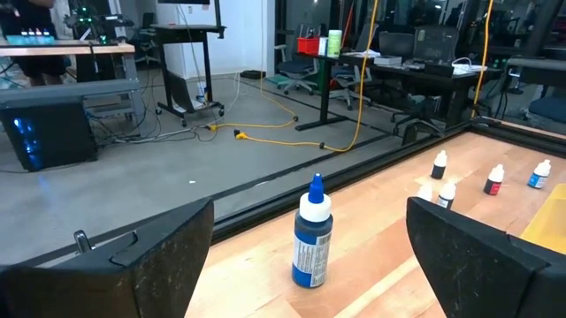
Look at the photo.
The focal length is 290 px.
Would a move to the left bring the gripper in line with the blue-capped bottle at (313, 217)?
Nope
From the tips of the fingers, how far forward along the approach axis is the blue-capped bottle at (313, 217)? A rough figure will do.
Roughly 0.12 meters
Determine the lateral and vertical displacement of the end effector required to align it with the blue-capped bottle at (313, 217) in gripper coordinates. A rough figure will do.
Right 0.01 meters / down 0.07 meters
